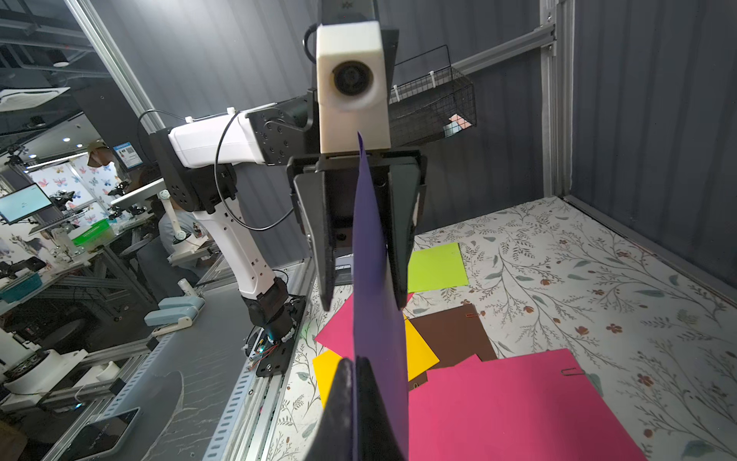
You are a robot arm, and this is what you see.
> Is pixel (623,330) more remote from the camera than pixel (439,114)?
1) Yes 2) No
2
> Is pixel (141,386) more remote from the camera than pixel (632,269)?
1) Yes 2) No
1
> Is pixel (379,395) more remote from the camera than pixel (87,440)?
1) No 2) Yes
1
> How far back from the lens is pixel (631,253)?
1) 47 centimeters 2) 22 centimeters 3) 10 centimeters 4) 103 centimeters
1
